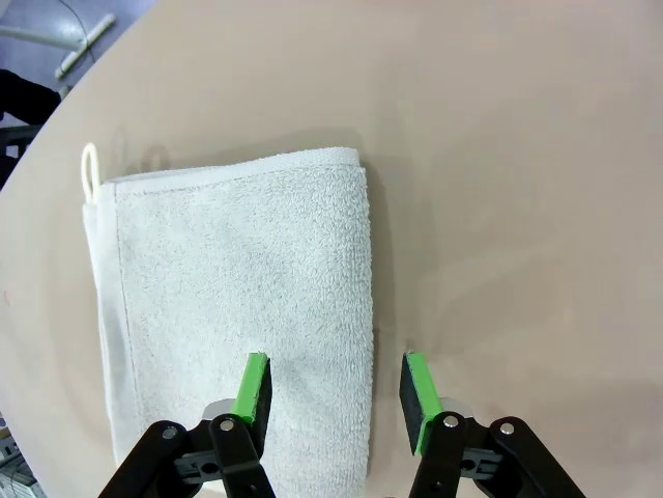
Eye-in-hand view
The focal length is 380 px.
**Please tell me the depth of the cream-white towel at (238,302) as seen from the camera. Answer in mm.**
174 millimetres

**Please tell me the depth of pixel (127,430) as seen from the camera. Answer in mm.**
193 millimetres

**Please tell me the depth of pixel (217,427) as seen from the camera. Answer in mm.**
92 millimetres

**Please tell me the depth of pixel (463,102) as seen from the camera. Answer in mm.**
139 millimetres

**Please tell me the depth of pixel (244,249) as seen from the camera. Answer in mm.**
168 millimetres

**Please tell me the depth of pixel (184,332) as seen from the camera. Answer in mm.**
189 millimetres

